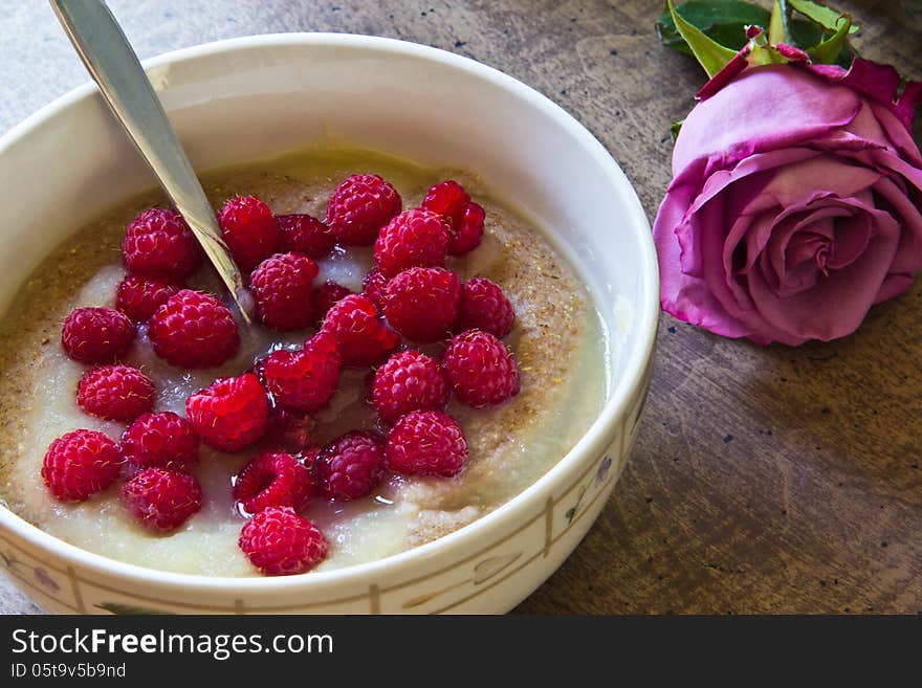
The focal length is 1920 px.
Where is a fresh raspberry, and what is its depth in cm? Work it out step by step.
Pixel: (194, 331)
Edge pixels: (150, 322), (239, 340)
Apparent span = sqrt((239 - 150)**2 + (340 - 322)**2) = 91 px
True span ~ 2.0 cm
Distance from the camera = focal length * true span / apparent span = 1920 * 2.0 / 91 = 42.2 cm
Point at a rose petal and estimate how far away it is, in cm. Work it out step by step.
Pixel: (763, 115)
Edge pixels: (677, 140), (851, 90)
Apparent span = sqrt((851 - 677)**2 + (140 - 90)**2) = 181 px
True span ~ 4.2 cm
Distance from the camera = focal length * true span / apparent span = 1920 * 4.2 / 181 = 44.6 cm
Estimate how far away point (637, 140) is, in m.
0.502
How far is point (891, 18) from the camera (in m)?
0.532
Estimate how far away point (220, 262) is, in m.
0.430
